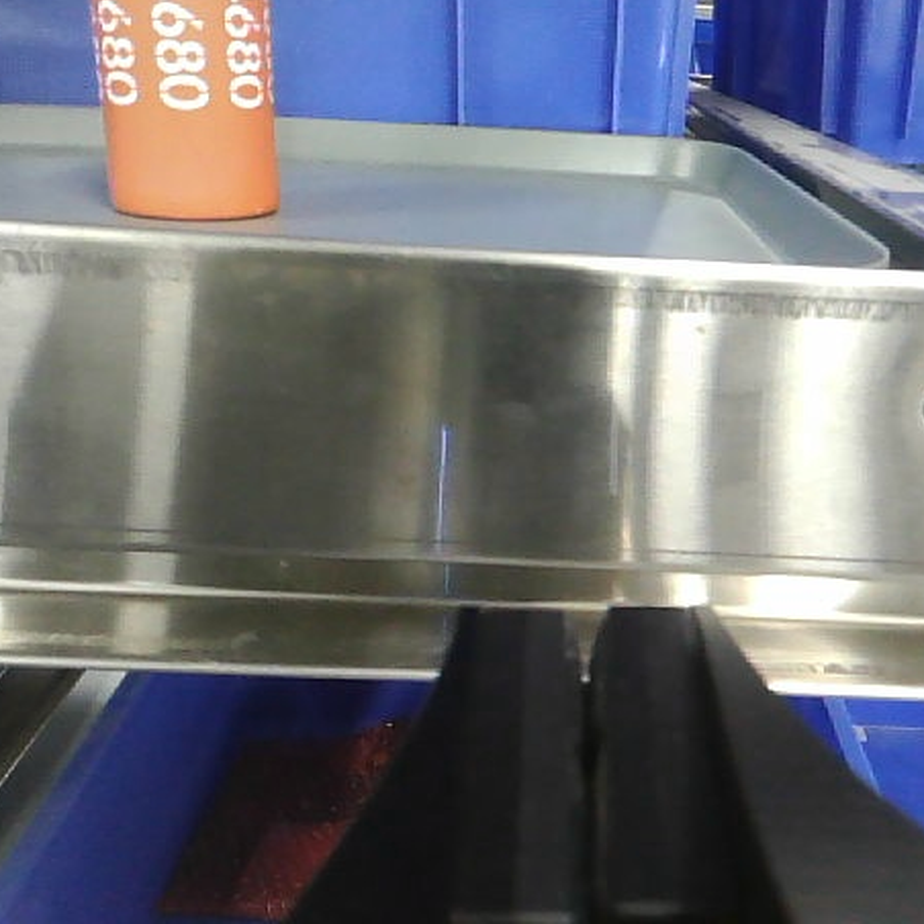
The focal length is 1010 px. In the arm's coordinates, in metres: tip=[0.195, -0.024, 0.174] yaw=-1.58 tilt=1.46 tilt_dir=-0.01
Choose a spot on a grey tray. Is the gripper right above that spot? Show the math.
Grey tray: at (738, 197)
Spot straight below the gripper: (574, 652)
Offset right in the image ≈ 0.067 m
Offset up in the image ≈ 0.292 m
Image right, in the arm's axes = (cos(yaw), sin(yaw)) = (cos(-1.58), sin(-1.58)) = (-0.009, -1.000)
Image up, in the arm's axes = (-sin(yaw), cos(yaw)) = (1.000, -0.009)
Move = offset right × image right + offset up × image up = 0.067 × (-0.009, -1.000) + 0.292 × (1.000, -0.009) = (0.291, -0.070) m
New position = tip + move = (0.195, -0.024) + (0.291, -0.070) = (0.486, -0.094) m
Distance to move = √(0.291² + (-0.070)²) = 0.299 m
Lined up (within 0.02 m)? 0.299 ≥ 0.02, so no
